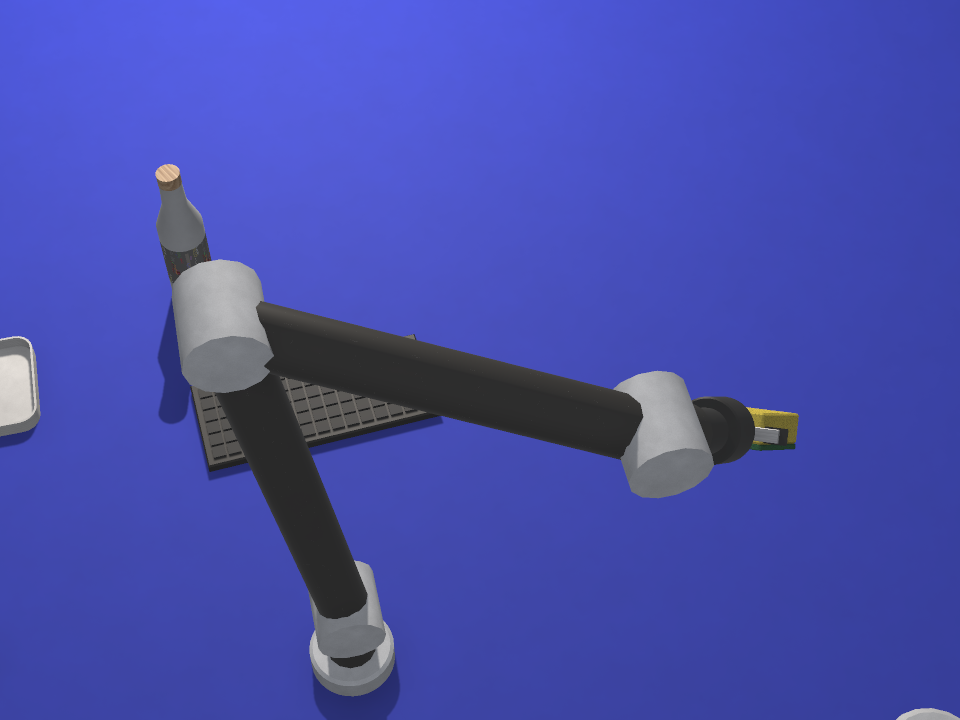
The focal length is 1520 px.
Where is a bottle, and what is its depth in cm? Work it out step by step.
Position in the image: (179, 225)
Opposite edges: (156, 228), (201, 217)
Span in the image = √((201 - 156)² + (228 - 217)²) = 46 px
Real span ≈ 5.8 cm
Distance = focal length × real span / span in the image = 1520 × 5.8 / 46 = 191.7 cm
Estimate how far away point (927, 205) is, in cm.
217.4
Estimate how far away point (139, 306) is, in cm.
206.3
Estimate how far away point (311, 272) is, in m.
2.099
